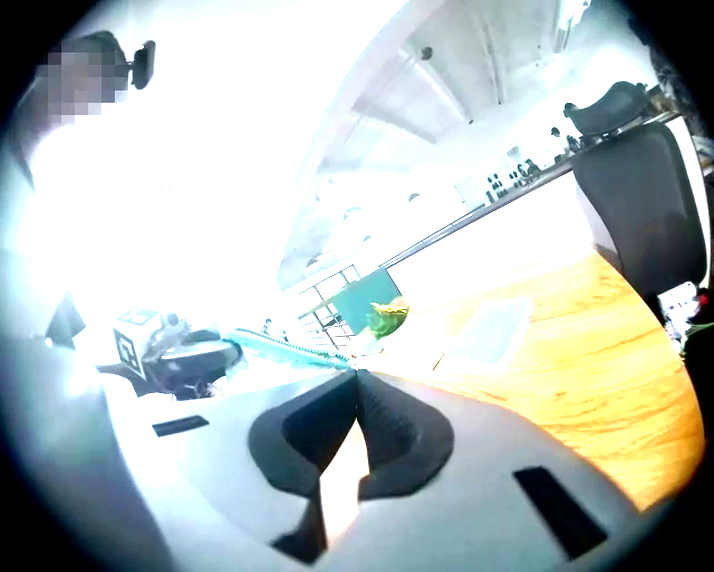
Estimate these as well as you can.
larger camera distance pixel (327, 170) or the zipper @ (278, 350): pixel (327, 170)
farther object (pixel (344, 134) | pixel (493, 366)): pixel (344, 134)
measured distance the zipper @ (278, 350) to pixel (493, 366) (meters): 0.35
